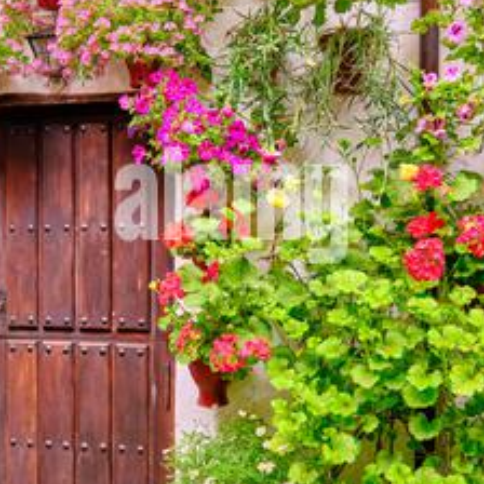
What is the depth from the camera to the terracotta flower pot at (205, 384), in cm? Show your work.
Edge pixels: (199, 360), (213, 408)
Actual size across the line of sight: about 19.4 cm
Size in pixels = sqrt((213 - 199)^2 + (408 - 360)^2) = 50 px
Focal length: about 760 px
Distance = focal length * actual size / size in pixels = 760 * 19.4 / 50 = 294.9 cm
